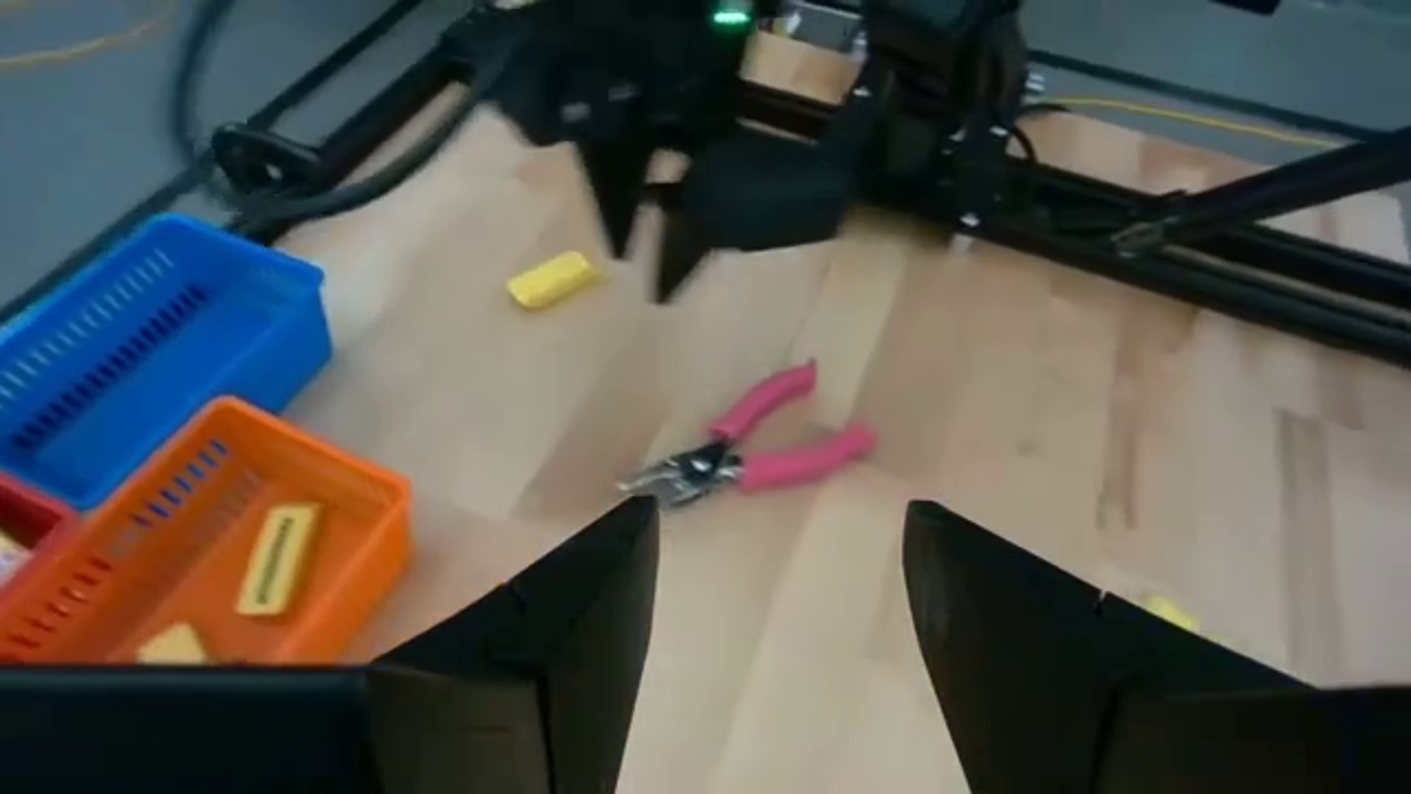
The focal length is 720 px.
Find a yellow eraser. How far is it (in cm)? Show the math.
Position in the image: (287, 532)
Endpoints: (260, 613), (296, 504)
Span in pixels = √((296 - 260)² + (613 - 504)²) = 115 px
True span ≈ 5.3 cm
Depth = focal length · true span / span in pixels = 720 · 5.3 / 115 = 33.2 cm
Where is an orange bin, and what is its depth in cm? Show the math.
Position in the image: (144, 572)
Endpoints: (205, 411), (205, 645)
Span in pixels = 645 - 411 = 234 px
True span ≈ 10.6 cm
Depth = focal length · true span / span in pixels = 720 · 10.6 / 234 = 32.6 cm
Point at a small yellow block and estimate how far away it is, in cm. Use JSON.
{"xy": [168, 640], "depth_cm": 31.1}
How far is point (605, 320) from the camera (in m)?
0.442
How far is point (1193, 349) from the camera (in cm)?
44.9
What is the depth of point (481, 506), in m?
0.368
